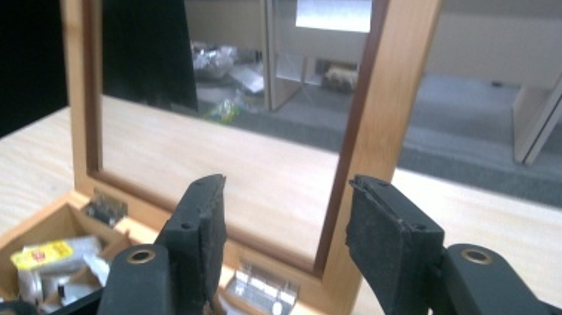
In the robot's view, is the hinge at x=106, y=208 wider than 28 millimetres?
A) Yes B) No
B
For the yellow label at x=49, y=253 to reach the location of the hinge at x=106, y=208, what distances along the camera's left/right, up/down and forward/back are needed?
A) right: 29 millimetres / up: 28 millimetres / forward: 21 millimetres B) left: 29 millimetres / down: 28 millimetres / forward: 21 millimetres C) right: 29 millimetres / down: 28 millimetres / forward: 21 millimetres D) left: 29 millimetres / up: 28 millimetres / forward: 21 millimetres
A
